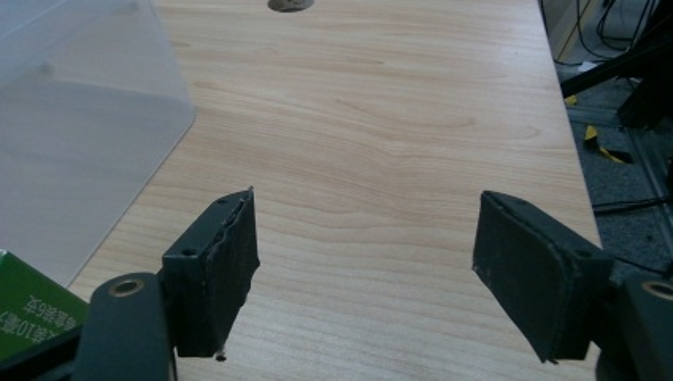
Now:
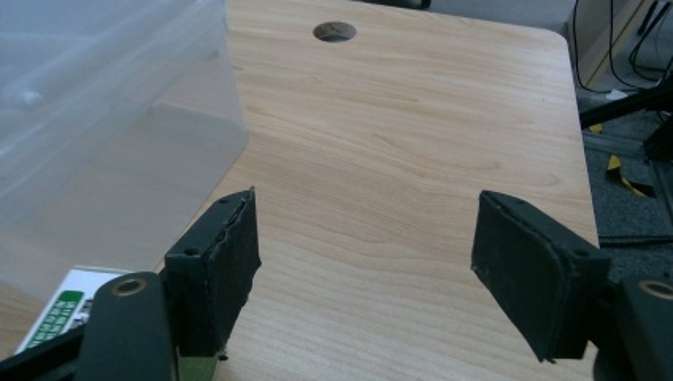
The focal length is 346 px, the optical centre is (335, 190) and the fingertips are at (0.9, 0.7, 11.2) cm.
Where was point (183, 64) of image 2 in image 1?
[88, 15]
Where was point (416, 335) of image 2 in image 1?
[392, 311]
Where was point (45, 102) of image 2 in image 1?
out of view
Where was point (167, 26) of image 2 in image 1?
out of view
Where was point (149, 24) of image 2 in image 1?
out of view
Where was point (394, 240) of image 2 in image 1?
[362, 208]
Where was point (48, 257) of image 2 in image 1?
out of view
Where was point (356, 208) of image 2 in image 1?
[318, 178]
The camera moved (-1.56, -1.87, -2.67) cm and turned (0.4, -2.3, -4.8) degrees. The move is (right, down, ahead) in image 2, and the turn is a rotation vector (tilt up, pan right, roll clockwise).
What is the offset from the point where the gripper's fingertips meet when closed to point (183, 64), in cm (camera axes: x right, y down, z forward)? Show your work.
Same point in image 1: (88, 15)
Lens distortion: small
Without the rotation = (88, 15) rotated by (-0.4, 2.3, 4.8) degrees = (124, 4)
Shift in y = 4 - 64 = -60 px
Pixels from centre = 4 - 190 = -186 px
Depth = (focal length · move down - pixels from centre · move ahead) / shift = (346 · (-1.87) - (-186) · (-2.67)) / (-60) = (-647.02 - 496.62) / (-60) = -1143.64 / (-60) = 19.1 cm
Right of the camera = (x - centre x) · depth / focal length = (183 - 335) · 19.1 / 346 = -8.4 cm
Down from the camera = (y - centre y) · depth / focal length = (64 - 190) · 19.1 / 346 = -7.0 cm
Offset = (right, down, depth) - fingertips = (-8.4, -7.0, 19.1) - (0.9, 0.7, 11.2) = (-9.3, -7.7, 7.9) cm
Would the fingertips close on that exact spot? no
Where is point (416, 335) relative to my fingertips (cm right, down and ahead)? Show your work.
Same point in image 1: (392, 311)
Lens distortion: small
Without the rotation = (392, 311) rotated by (-0.4, 2.3, 4.8) degrees = (396, 320)
Shift in x = 396 - 416 = -20 px
Pixels from centre = 396 - 335 = 61 px
Depth = (focal length · move right - pixels from centre · move ahead) / shift = (346 · (-1.56) - 61 · (-2.67)) / (-20) = (-539.76 - (-162.87)) / (-20) = -376.89 / (-20) = 18.8 cm
Right of the camera = (x - centre x) · depth / focal length = (416 - 335) · 18.8 / 346 = 4.4 cm
Down from the camera = (y - centre y) · depth / focal length = (335 - 190) · 18.8 / 346 = 7.9 cm
Offset = (right, down, depth) - fingertips = (4.4, 7.9, 18.8) - (0.9, 0.7, 11.2) = (3.5, 7.2, 7.6) cm
Would the fingertips close on that exact spot? no
